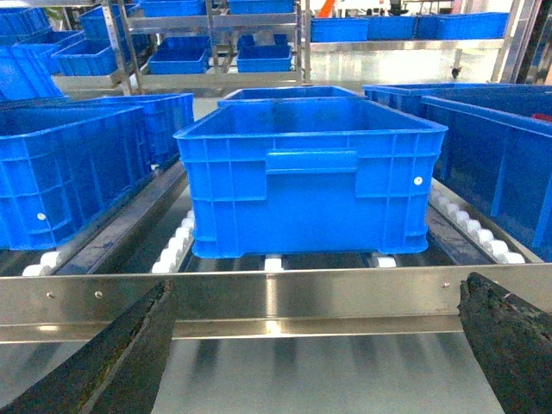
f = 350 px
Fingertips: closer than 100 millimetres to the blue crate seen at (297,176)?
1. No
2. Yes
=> 1
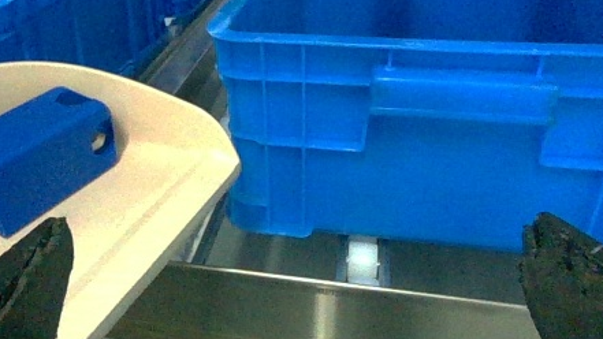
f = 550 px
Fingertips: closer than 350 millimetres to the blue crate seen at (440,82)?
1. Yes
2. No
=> 1
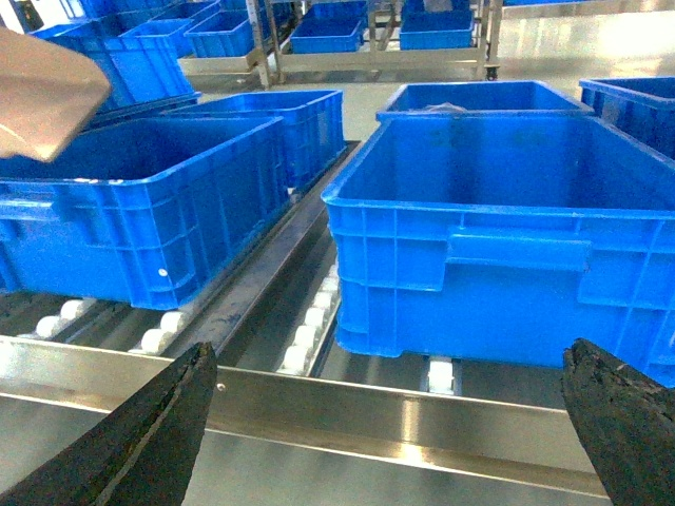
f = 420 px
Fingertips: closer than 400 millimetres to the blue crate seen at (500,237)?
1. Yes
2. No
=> 1
